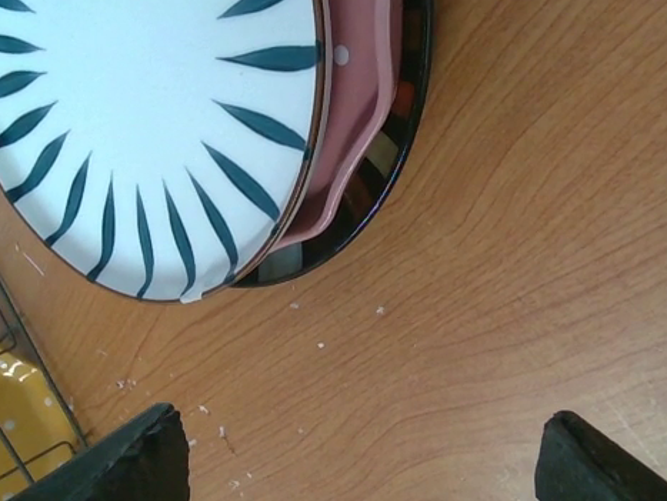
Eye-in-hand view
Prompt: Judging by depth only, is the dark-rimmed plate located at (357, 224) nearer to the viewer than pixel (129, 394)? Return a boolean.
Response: True

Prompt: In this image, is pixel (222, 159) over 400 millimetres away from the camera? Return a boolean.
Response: False

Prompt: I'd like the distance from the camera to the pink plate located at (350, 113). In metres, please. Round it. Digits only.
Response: 0.18

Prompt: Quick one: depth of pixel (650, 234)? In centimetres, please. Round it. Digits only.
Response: 18

